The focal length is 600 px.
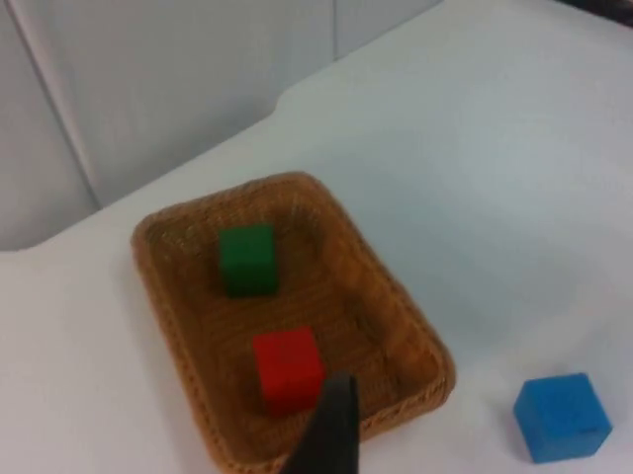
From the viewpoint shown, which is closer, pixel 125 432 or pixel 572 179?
pixel 125 432

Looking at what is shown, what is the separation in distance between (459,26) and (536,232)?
0.45 m

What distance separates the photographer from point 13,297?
599mm

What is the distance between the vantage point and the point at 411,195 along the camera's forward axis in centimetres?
68.8

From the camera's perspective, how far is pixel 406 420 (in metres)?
0.44

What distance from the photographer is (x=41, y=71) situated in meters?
0.58

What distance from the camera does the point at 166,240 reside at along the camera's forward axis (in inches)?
23.19

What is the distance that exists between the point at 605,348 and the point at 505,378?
0.10 meters

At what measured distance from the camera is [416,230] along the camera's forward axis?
0.65 metres

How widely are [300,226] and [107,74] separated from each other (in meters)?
0.25

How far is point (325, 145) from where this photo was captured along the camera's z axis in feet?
2.46

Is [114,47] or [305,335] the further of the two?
[114,47]

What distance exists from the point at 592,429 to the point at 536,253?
0.22 meters

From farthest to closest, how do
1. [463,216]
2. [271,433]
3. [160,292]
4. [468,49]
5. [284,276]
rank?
[468,49]
[463,216]
[284,276]
[160,292]
[271,433]

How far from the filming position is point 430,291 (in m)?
0.59

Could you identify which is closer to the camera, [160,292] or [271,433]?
[271,433]

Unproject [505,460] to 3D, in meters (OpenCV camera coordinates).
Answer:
(0.145, 0.167, 0.479)

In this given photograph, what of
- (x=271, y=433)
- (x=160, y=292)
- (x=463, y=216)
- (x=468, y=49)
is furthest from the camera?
(x=468, y=49)

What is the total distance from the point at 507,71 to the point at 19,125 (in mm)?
626

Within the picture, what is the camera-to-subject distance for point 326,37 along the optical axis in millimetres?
839

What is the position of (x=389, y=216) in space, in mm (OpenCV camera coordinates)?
(75, -35, 664)

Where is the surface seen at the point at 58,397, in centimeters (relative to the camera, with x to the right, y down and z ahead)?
(-22.4, 12.8, 52.5)

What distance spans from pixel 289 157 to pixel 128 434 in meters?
0.37
